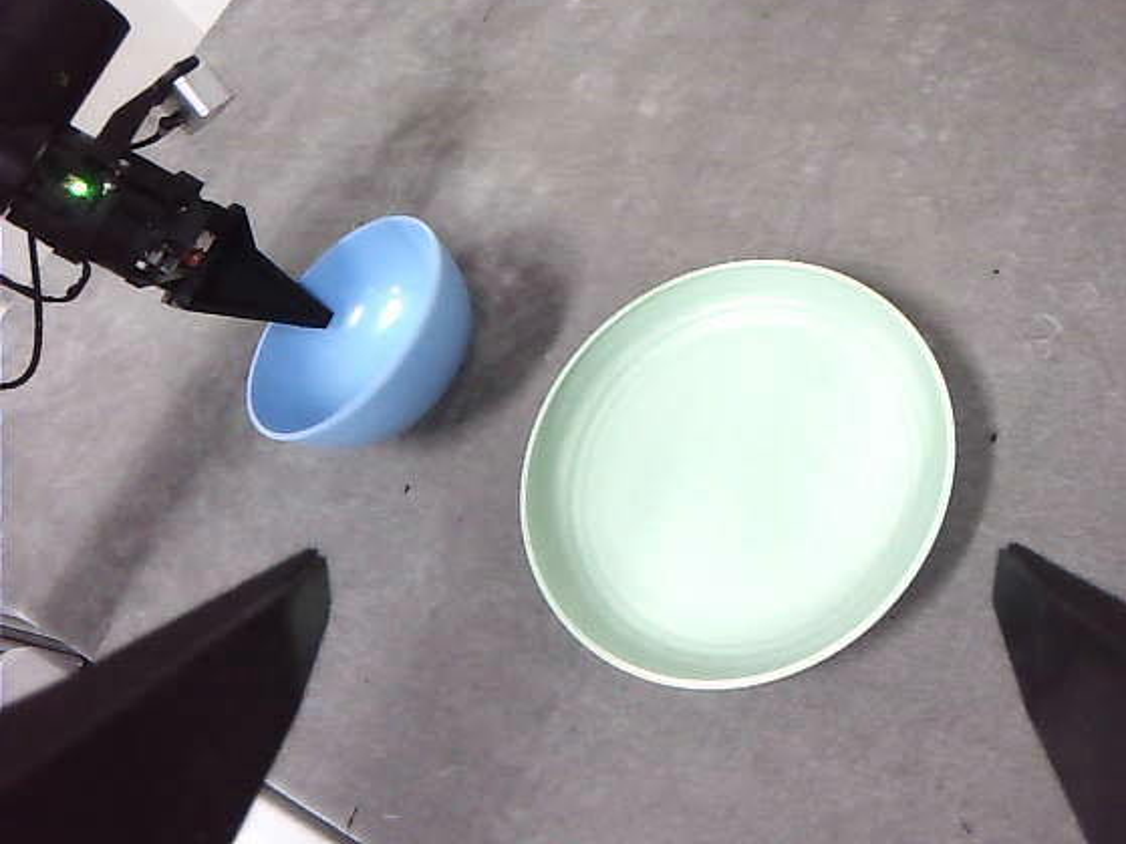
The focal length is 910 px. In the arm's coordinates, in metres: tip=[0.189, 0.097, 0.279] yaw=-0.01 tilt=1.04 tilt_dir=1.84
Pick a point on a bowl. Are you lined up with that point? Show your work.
Bowl: pixel (373, 341)
Where the gripper would land if lowered straight down: (977, 828)
Offset right in the picture ≈ -0.283 m
Offset up in the picture ≈ 0.260 m
Picture right, in the arm's axes = (cos(yaw), sin(yaw)) = (cos(-0.01), sin(-0.01)) = (1.000, -0.010)
Picture up, in the arm's axes = (-sin(yaw), cos(yaw)) = (0.010, 1.000)
Move = offset right × picture right + offset up × picture up = -0.283 × (1.000, -0.010) + 0.260 × (0.010, 1.000) = (-0.280, 0.263) m
Target = tip + move = (0.189, 0.097) + (-0.280, 0.263) = (-0.091, 0.360) m
Length of the move = √((-0.280)² + 0.263²) = 0.384 m
Lined up (within 0.02 m)? 0.384 ≥ 0.02, so no
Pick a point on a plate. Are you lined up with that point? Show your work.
Plate: pixel (740, 470)
Where the gripper would land if lowered straight down: (977, 828)
Offset right in the picture ≈ -0.072 m
Offset up in the picture ≈ 0.144 m
Picture right, in the arm's axes = (cos(yaw), sin(yaw)) = (cos(-0.01), sin(-0.01)) = (1.000, -0.010)
Picture up, in the arm's axes = (-sin(yaw), cos(yaw)) = (0.010, 1.000)
Move = offset right × picture right + offset up × picture up = -0.072 × (1.000, -0.010) + 0.144 × (0.010, 1.000) = (-0.071, 0.145) m
Target = tip + move = (0.189, 0.097) + (-0.071, 0.145) = (0.118, 0.242) m
Length of the move = √((-0.071)² + 0.145²) = 0.161 m
Lined up (within 0.02 m)? 0.161 ≥ 0.02, so no
